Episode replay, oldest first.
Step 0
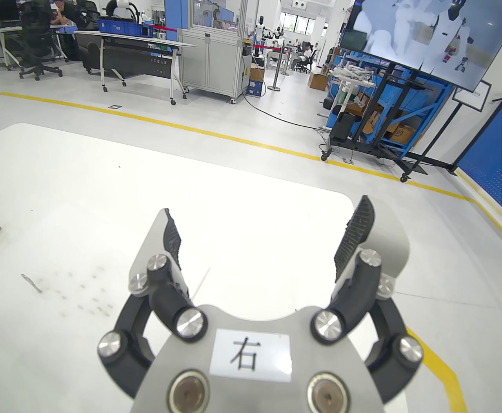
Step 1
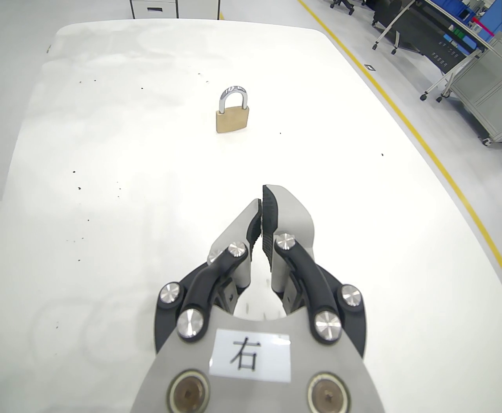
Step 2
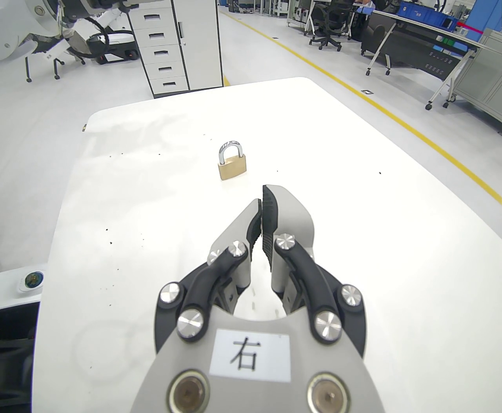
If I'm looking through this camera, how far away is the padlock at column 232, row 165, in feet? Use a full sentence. Looking through the camera, the padlock at column 232, row 165 is about 1 foot away.
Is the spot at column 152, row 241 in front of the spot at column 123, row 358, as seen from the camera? No
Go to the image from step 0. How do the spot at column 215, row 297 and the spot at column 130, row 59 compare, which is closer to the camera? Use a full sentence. Of the spot at column 215, row 297 and the spot at column 130, row 59, the lower depth value goes to the spot at column 215, row 297.
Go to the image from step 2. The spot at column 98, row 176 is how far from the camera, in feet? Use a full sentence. The range from the camera to the spot at column 98, row 176 is 1 foot.
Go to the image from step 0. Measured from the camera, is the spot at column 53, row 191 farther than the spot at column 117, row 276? Yes
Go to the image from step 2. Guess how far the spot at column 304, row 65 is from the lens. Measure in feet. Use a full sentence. The spot at column 304, row 65 sits 9 feet from the camera.
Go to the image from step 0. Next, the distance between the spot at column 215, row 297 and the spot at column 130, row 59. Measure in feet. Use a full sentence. The segment joining the spot at column 215, row 297 and the spot at column 130, row 59 has a length of 11 feet.
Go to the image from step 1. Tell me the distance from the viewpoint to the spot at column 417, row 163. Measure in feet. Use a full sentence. The spot at column 417, row 163 lies at roughly 1 foot from the camera.
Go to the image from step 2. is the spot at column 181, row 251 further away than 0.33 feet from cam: Yes
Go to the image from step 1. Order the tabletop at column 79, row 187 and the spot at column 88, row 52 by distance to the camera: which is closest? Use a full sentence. Weighing the tabletop at column 79, row 187 against the spot at column 88, row 52 for camera distance, the nearer is the tabletop at column 79, row 187.
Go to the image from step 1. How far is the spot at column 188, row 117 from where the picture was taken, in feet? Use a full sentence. As far as I can tell, the spot at column 188, row 117 is 1 foot from the camera.
